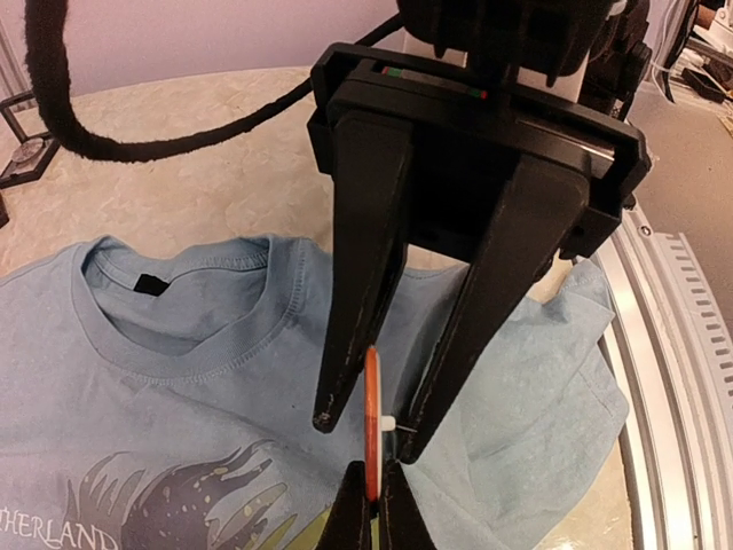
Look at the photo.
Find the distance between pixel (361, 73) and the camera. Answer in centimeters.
10.2 cm
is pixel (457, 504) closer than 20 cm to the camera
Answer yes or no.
Yes
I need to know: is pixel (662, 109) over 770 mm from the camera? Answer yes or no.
No
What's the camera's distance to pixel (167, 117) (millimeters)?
366 mm
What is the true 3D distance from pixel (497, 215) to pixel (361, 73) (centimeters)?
5.4 cm
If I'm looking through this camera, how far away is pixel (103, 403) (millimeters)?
193 mm
